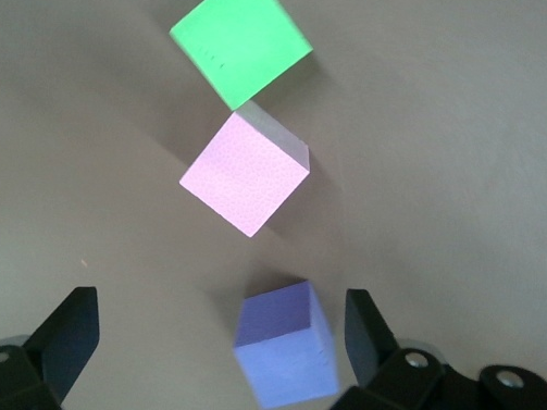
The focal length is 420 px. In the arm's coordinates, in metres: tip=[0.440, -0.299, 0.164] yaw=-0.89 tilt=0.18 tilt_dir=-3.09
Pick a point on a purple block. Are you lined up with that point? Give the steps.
Purple block: pixel (286, 345)
Where the gripper would land: (250, 209)
Offset right in the picture ≈ 0.023 m
Offset up in the picture ≈ -0.102 m
Picture right, in the arm's axes = (cos(yaw), sin(yaw)) = (cos(-0.89), sin(-0.89)) = (0.629, -0.777)
Picture up, in the arm's axes = (-sin(yaw), cos(yaw)) = (0.777, 0.629)
Move = offset right * picture right + offset up * picture up = 0.023 * (0.629, -0.777) + (-0.102) * (0.777, 0.629) = (-0.065, -0.082) m
Goal = tip + move = (0.440, -0.299) + (-0.065, -0.082) = (0.375, -0.381) m
Distance to move = sqrt((-0.065)^2 + (-0.082)^2) = 0.105 m
Lined up (within 0.02 m)? 0.105 >= 0.02, so no
